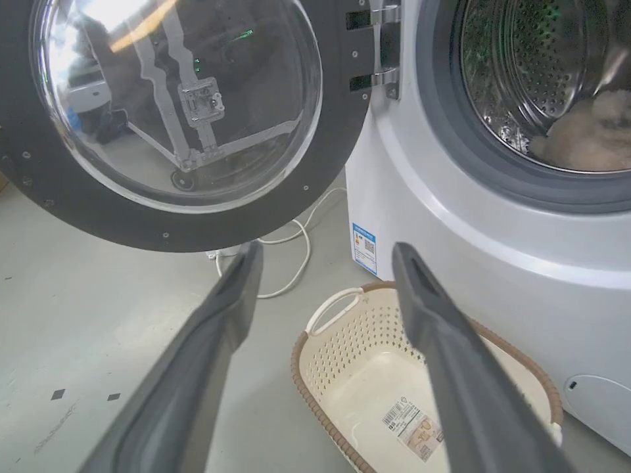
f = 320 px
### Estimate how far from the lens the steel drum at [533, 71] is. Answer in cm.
62.7

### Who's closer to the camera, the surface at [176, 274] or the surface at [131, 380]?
surface at [131, 380]

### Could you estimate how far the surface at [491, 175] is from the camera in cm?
40.5

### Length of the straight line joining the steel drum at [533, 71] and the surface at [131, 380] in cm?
100.2

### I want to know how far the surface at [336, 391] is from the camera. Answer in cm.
54.2

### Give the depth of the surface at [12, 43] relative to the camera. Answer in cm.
28.6

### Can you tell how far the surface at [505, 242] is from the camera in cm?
42.6

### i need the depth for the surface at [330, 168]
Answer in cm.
47.6

